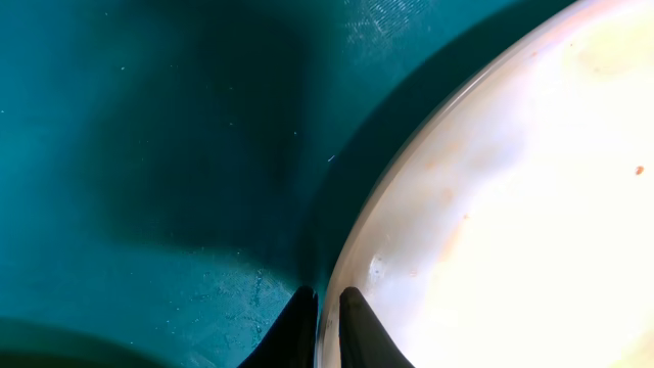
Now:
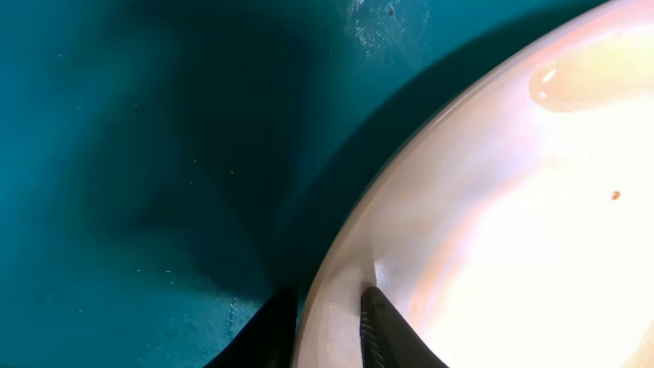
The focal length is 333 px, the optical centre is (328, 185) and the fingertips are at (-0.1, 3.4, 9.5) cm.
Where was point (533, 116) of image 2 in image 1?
[563, 82]
